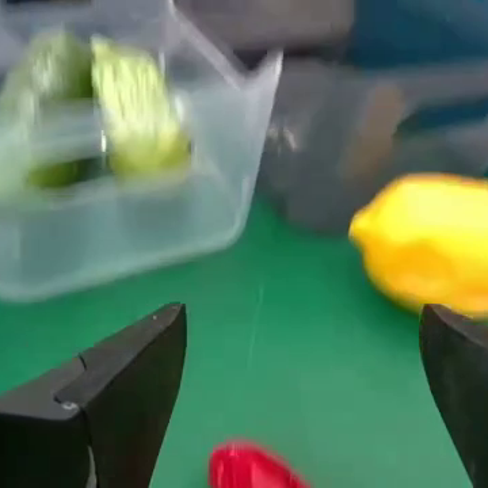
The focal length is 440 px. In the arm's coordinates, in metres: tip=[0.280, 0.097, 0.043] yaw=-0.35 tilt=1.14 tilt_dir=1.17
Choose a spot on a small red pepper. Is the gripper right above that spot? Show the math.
Small red pepper: at (252, 466)
Where the gripper would land: (262, 426)
Offset right in the image ≈ -0.006 m
Offset up in the image ≈ -0.019 m
Image right, in the arm's axes = (cos(yaw), sin(yaw)) = (cos(-0.35), sin(-0.35)) = (0.939, -0.343)
Image up, in the arm's axes = (-sin(yaw), cos(yaw)) = (0.343, 0.939)
Move = offset right · image right + offset up · image up = -0.006 · (0.939, -0.343) + (-0.019) · (0.343, 0.939) = (-0.012, -0.016) m
Target = tip + move = (0.280, 0.097) + (-0.012, -0.016) = (0.268, 0.081) m
Distance to move = √((-0.012)² + (-0.016)²) = 0.02000 m
Lined up (within 0.02 m)? 0.02000 ≥ 0.02, so no
